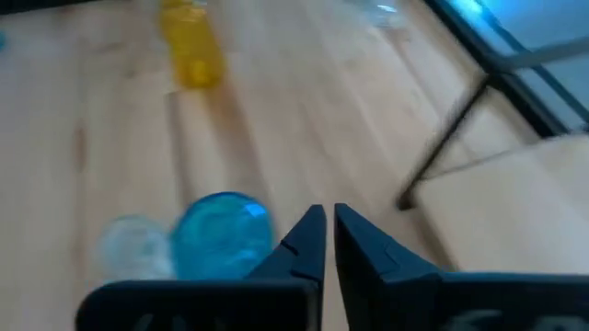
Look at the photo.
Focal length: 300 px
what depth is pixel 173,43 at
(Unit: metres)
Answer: Around 0.323 m.
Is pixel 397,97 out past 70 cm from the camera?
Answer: No.
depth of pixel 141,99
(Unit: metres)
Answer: Pixel 141,99 sits about 0.359 m away.
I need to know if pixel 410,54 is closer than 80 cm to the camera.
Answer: Yes.
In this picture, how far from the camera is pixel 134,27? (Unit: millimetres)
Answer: The camera is 423 mm from pixel 134,27.
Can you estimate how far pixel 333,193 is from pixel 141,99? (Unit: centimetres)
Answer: They're about 25.6 cm apart.
